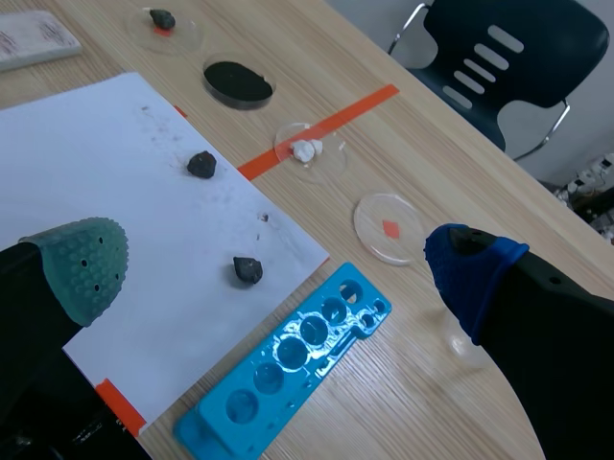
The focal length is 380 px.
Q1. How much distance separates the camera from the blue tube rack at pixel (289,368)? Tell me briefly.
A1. In this image, the depth of the blue tube rack at pixel (289,368) is roughly 0.236m.

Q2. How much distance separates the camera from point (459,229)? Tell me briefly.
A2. In this image, the depth of point (459,229) is roughly 0.102m.

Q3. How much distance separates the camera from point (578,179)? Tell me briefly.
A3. In this image, the depth of point (578,179) is roughly 1.723m.

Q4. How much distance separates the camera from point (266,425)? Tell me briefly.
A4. In this image, the depth of point (266,425) is roughly 0.215m.

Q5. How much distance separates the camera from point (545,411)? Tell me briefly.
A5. In this image, the depth of point (545,411) is roughly 0.075m.

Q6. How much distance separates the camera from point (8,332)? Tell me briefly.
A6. In this image, the depth of point (8,332) is roughly 0.074m.

